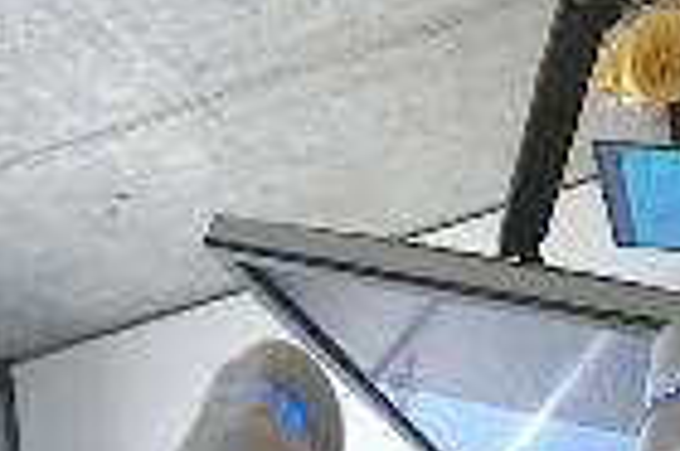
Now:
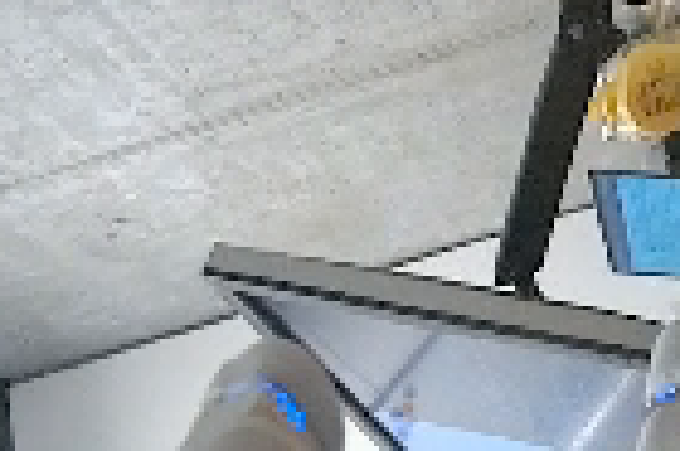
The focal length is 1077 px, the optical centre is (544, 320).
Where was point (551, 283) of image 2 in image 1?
[554, 253]
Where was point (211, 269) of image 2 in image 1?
[213, 239]
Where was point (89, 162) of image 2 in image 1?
[90, 138]
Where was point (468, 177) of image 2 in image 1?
[472, 149]
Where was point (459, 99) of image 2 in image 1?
[461, 71]
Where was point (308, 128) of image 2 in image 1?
[309, 102]
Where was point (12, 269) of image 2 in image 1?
[13, 246]
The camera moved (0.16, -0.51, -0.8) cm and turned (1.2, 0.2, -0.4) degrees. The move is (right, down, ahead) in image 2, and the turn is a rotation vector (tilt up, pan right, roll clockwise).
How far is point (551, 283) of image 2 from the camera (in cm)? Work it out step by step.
Same point in image 1: (554, 253)
Lens distortion: small
With the camera's turn undone = (554, 253) rotated by (-1.2, -0.2, 0.4) degrees = (551, 276)
Parallax in y = 276 - 283 = -7 px, too small to triangulate
Depth by eye: about 244.9 cm
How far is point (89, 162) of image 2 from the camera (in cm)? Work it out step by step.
Same point in image 1: (90, 138)
Lens distortion: small, but non-square pixels can throw off triangulation
Depth by eye: about 183.1 cm
